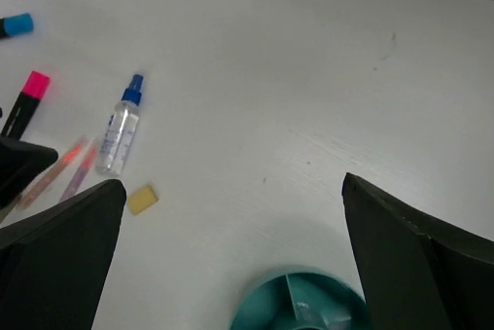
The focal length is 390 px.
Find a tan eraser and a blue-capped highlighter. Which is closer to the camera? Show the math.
Tan eraser: pixel (143, 197), depth ~ 46.6 cm
Blue-capped highlighter: pixel (9, 26), depth ~ 51.6 cm
Depths: 46.6 < 51.6
Closer to the camera: tan eraser
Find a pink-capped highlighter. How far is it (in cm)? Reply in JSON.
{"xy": [24, 108], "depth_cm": 49.3}
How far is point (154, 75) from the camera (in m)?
0.51
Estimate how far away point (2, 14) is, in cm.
53.8
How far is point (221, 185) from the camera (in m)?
0.48
